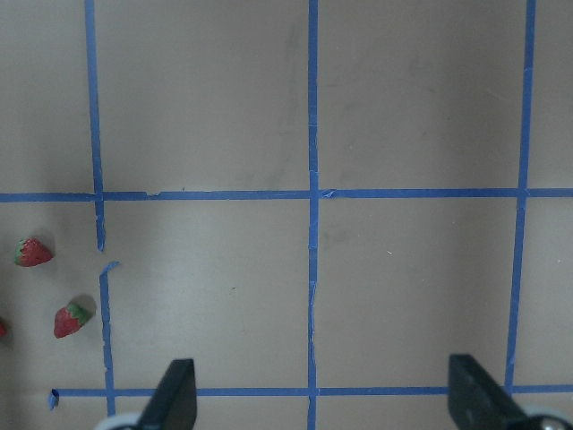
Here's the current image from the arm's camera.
[request] Can you estimate how far the spot at pixel (x=250, y=260) is from the spot at pixel (x=39, y=317) in meters?
[reply] 0.258 m
[request] So how far away from us is the spot at pixel (x=39, y=317) in this picture in meters?
[reply] Looks like 0.487 m.
[request] What is the true 3D distance from the spot at pixel (x=449, y=309) to the spot at pixel (x=130, y=409) in meters?
[reply] Roughly 0.400 m in a straight line.
[request] How far away from the viewer does the spot at pixel (x=549, y=366) sit in meters?
[reply] Estimated at 0.493 m.
[request] distance from camera to the spot at pixel (x=449, y=309) in meters?
[reply] Around 0.486 m.
[request] Determine whether the spot at pixel (x=558, y=234) is positioned at a distance of less than 0.6 m from the camera. Reply YES or NO.
[reply] YES.
[request] Depth estimate for the spot at pixel (x=511, y=227), please. Answer in meters.
[reply] 0.475 m or so.
[request] What's the depth of the spot at pixel (x=130, y=409) in this frame in meters?
[reply] Roughly 0.500 m.
